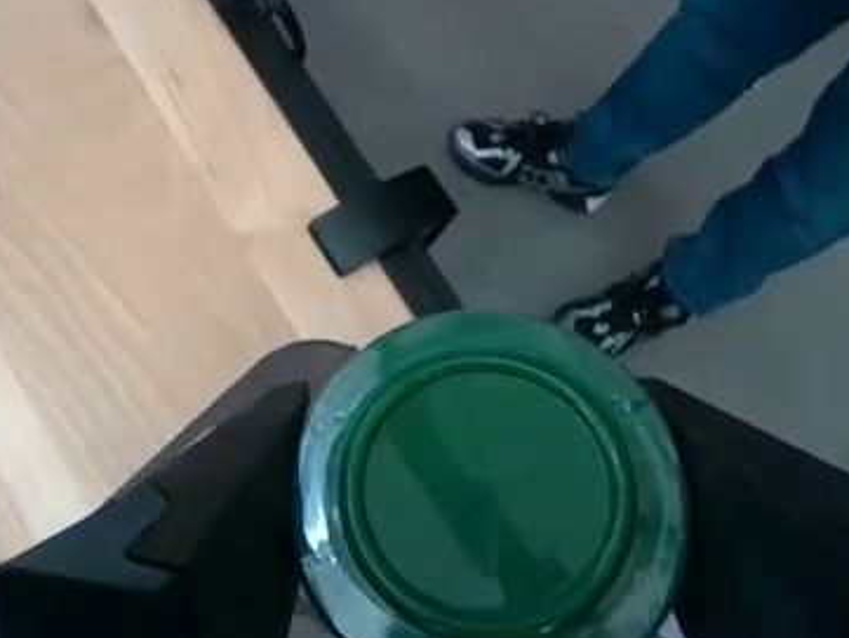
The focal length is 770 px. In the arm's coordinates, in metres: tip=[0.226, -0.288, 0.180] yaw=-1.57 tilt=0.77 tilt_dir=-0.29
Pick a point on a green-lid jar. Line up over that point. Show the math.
Green-lid jar: at (490, 495)
Where the gripper would land: (462, 426)
Gap right in the picture ≈ -0.006 m, after correcting for the viewing angle (in raw pixels, the point is right of the landing spot)
Gap up in the picture ≈ -0.013 m
Picture right, in the arm's axes = (cos(yaw), sin(yaw)) = (cos(-1.57), sin(-1.57)) = (0.001, -1.000)
Picture up, in the arm's axes = (-sin(yaw), cos(yaw)) = (1.000, 0.001)
Move = gap right * picture right + gap up * picture up = -0.006 * (0.001, -1.000) + (-0.013) * (1.000, 0.001) = (-0.013, 0.006) m
Goal = tip + move = (0.226, -0.288) + (-0.013, 0.006) = (0.213, -0.282) m
Distance to move = sqrt((-0.013)^2 + 0.006^2) = 0.014 m
Already lined up (within 0.02 m)? 0.014 < 0.02, so yes
